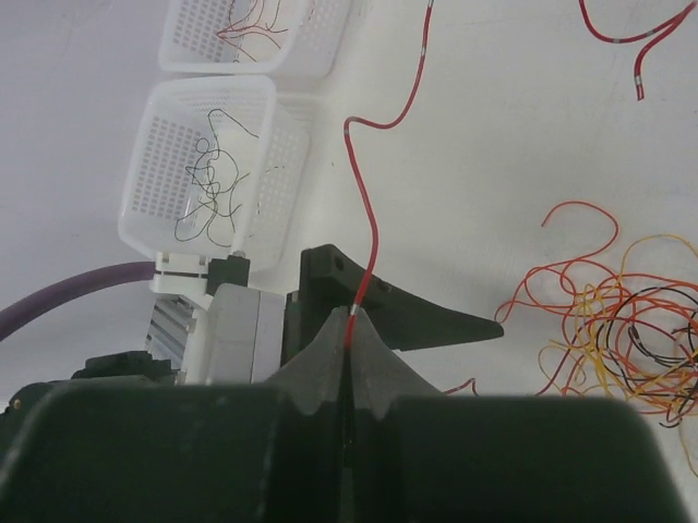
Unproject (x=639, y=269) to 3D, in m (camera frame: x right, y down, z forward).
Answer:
(0.230, 0.008, 0.337)

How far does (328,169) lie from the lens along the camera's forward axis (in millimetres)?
561

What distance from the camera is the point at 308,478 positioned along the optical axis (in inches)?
2.06

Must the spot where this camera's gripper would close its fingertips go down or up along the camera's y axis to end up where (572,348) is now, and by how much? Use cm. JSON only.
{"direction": "down", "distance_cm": 5.7}

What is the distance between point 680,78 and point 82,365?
2.913 feet

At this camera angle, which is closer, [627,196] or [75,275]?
[627,196]

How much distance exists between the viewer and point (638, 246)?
339 millimetres

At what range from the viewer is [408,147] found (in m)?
0.489

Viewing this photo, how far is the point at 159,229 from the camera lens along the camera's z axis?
0.720 m

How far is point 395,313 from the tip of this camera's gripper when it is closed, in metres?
0.097

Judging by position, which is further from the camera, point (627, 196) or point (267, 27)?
point (267, 27)

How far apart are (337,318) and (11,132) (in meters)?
0.679

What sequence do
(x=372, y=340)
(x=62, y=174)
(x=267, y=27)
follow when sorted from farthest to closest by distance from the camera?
(x=267, y=27), (x=62, y=174), (x=372, y=340)

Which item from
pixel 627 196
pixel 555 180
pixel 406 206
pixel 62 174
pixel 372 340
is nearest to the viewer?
pixel 372 340

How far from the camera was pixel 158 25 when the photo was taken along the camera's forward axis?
684 millimetres

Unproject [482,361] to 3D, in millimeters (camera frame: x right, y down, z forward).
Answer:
(126, 96, 405)

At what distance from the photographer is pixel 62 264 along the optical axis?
2.190 ft

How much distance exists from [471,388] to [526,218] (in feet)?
0.558

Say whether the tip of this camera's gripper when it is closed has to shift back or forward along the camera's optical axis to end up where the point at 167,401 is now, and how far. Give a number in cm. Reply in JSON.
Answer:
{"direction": "back", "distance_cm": 11.7}

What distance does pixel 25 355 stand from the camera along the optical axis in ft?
2.162

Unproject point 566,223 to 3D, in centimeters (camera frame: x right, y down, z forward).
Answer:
(19.0, -3.2, 37.5)

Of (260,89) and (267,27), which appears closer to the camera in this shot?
(260,89)

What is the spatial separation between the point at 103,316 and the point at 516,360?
2.231ft

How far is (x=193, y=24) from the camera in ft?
2.302

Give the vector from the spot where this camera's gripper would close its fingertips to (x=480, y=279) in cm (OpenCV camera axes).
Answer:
(12.8, 0.1, 26.7)

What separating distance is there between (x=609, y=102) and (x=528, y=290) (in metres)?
0.176

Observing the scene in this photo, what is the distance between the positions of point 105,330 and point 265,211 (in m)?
0.427
